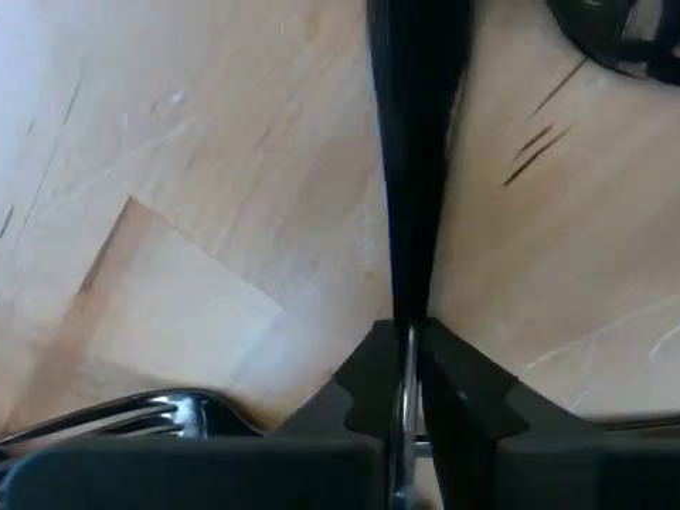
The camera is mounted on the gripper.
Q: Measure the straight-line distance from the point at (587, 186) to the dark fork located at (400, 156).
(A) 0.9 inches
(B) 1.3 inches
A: (B) 1.3 inches
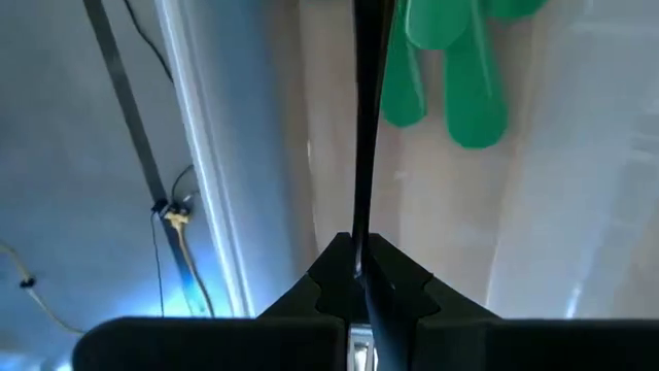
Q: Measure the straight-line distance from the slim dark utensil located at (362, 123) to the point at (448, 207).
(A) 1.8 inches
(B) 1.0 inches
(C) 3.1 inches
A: (C) 3.1 inches
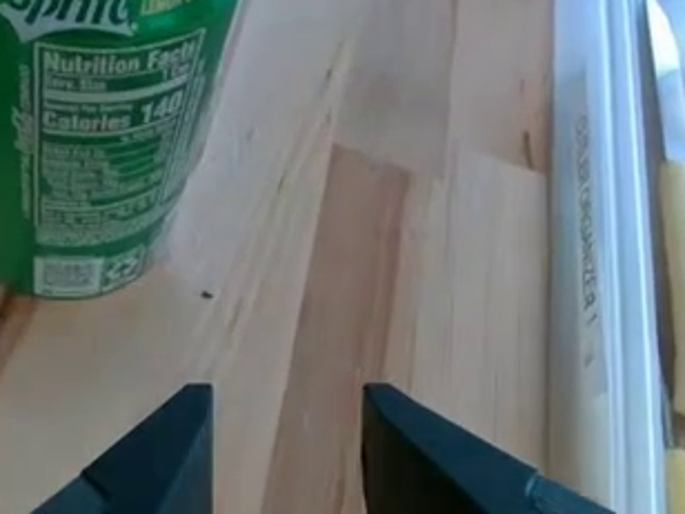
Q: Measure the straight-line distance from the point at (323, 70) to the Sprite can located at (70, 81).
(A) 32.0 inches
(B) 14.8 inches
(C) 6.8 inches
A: (C) 6.8 inches
